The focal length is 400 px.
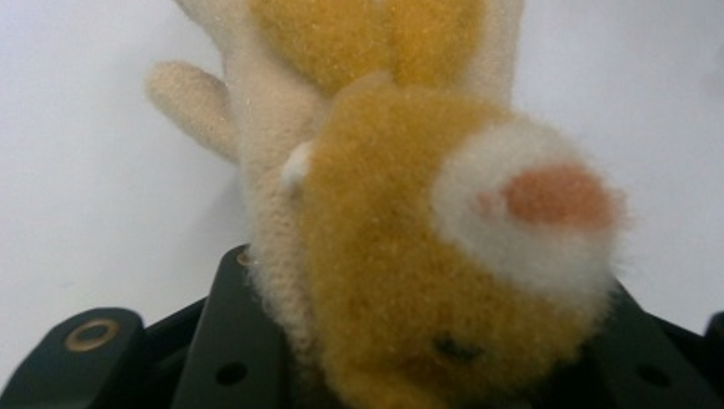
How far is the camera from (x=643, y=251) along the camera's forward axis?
0.465 feet

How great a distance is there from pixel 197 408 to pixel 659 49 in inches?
7.85

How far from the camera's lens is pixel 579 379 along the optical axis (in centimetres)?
6.1

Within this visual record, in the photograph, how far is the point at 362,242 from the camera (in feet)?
0.197

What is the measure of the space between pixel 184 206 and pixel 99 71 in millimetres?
67

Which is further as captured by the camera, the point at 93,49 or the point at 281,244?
the point at 93,49

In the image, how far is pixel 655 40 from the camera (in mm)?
159

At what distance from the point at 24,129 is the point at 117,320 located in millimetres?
129

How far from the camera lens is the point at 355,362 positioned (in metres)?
0.061

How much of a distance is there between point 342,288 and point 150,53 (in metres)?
0.147

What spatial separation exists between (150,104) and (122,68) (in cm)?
2.0

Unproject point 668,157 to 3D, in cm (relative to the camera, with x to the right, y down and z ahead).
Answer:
(11.7, -1.8, 14.9)

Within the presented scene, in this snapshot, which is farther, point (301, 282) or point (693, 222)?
point (693, 222)

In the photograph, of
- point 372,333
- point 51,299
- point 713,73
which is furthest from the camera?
point 713,73

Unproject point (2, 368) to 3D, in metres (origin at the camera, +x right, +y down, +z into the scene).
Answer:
(-0.120, 0.055, 0.131)

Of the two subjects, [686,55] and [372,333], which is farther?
[686,55]

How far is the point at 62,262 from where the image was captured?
0.457 feet

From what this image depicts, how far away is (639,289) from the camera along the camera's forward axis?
0.139 meters

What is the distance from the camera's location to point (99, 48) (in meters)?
0.158

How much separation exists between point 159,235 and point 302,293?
98 millimetres

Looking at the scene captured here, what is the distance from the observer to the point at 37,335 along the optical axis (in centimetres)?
13.4

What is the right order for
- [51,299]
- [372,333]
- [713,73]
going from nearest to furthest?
[372,333]
[51,299]
[713,73]

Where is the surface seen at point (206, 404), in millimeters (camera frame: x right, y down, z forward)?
(-20, 26, 51)
